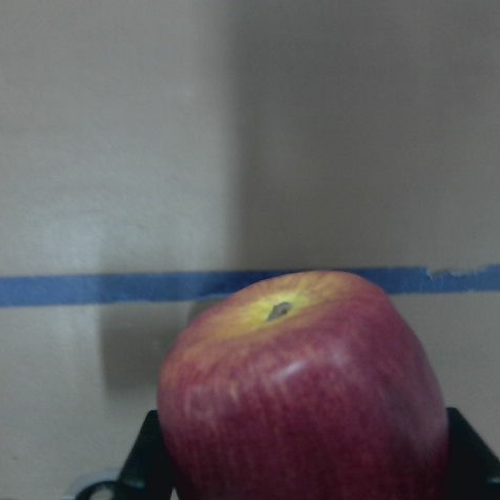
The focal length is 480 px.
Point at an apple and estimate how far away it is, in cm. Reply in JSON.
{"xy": [300, 393], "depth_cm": 11.2}
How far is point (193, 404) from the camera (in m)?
0.119
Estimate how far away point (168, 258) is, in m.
0.160
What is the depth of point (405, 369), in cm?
12.6
